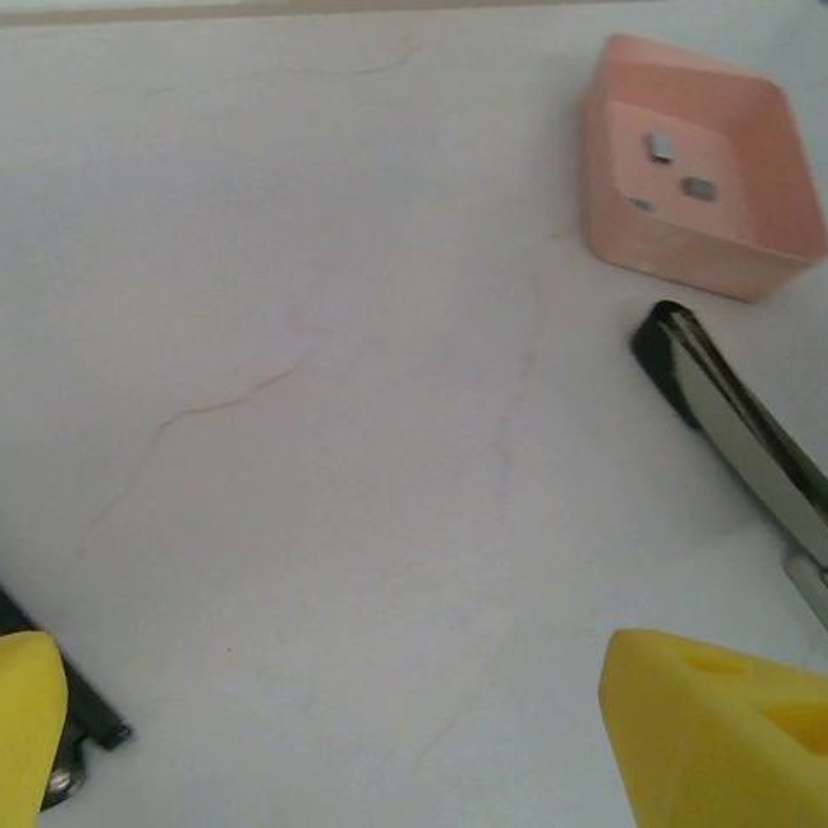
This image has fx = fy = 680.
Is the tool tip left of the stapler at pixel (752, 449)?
yes
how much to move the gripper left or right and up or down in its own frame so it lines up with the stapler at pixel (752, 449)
right by 20.0 cm, down by 8.1 cm
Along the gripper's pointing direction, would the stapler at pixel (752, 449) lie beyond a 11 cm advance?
yes
